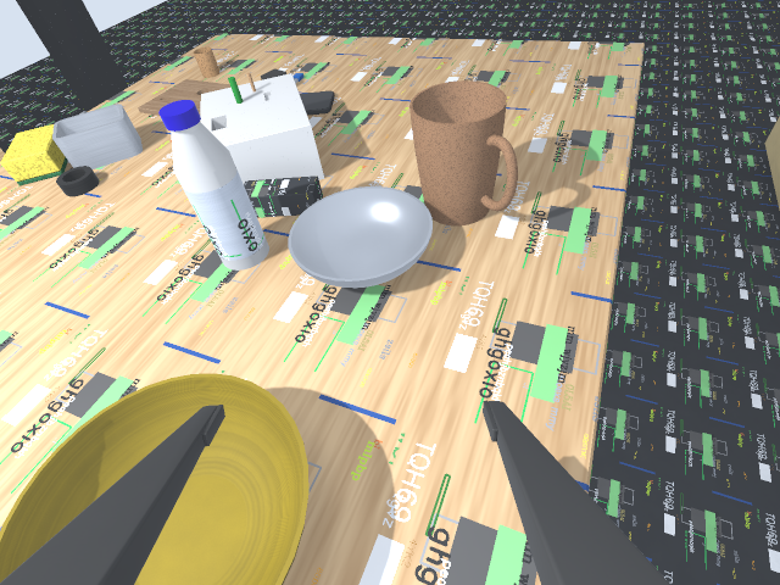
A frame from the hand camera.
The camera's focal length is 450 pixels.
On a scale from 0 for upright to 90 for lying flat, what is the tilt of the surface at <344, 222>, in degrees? 53
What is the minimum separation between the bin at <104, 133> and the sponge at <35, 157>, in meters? 0.011
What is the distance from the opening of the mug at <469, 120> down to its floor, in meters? 0.117
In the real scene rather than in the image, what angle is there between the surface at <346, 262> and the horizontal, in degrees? 0
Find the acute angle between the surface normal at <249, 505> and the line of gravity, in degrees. 7
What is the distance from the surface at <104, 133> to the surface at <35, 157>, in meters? 0.103
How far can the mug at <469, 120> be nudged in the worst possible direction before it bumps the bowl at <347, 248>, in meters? 0.014
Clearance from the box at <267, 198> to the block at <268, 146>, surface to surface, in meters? 0.008
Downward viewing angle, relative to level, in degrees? 47
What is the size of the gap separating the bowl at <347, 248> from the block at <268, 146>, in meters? 0.096
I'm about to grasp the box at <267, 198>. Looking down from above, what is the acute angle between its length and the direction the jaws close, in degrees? 4
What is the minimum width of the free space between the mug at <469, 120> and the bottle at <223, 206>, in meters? 0.174
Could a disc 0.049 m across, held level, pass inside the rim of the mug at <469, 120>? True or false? true
